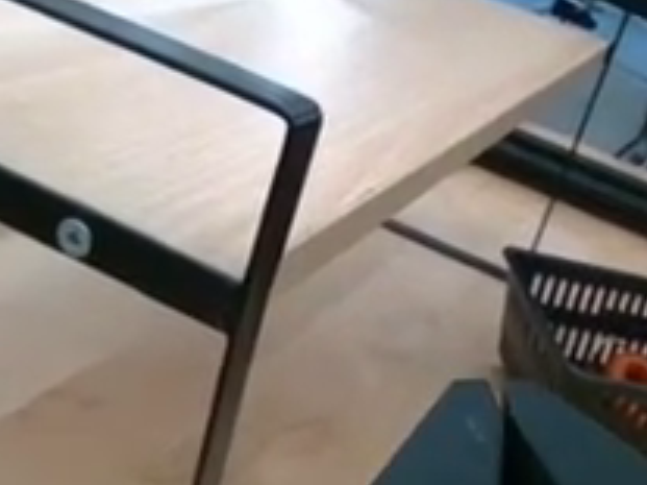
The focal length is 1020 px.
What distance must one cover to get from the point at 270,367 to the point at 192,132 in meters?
0.211

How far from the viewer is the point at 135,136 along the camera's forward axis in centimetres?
23.0

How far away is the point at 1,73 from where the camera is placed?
0.240 meters

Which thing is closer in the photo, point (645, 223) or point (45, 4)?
point (45, 4)

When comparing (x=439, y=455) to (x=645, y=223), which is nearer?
(x=439, y=455)

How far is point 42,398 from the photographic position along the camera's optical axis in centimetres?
37.9

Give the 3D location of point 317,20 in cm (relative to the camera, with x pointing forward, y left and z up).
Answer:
(38.5, 0.2, 8.4)

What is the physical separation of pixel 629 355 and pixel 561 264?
2.37 inches

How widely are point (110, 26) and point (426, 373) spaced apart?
31.6 centimetres

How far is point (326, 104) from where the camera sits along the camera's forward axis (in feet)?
0.952

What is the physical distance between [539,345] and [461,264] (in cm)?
16.1

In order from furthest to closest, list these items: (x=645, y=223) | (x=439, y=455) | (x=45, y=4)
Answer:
(x=645, y=223) → (x=45, y=4) → (x=439, y=455)

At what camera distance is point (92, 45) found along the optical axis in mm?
278

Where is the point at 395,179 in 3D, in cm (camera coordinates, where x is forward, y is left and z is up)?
(25.3, -1.8, 1.6)

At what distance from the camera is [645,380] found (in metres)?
0.489

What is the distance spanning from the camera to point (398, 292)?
21.09 inches

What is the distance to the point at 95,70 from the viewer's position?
261 mm

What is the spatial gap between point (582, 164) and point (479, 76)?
443 millimetres

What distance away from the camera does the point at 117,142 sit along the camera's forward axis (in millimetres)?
223

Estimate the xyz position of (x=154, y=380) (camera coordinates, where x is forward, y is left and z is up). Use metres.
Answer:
(0.407, 0.066, -0.055)

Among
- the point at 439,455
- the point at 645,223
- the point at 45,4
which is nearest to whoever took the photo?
the point at 439,455

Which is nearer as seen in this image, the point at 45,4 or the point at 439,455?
the point at 439,455

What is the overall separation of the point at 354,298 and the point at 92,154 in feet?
1.020
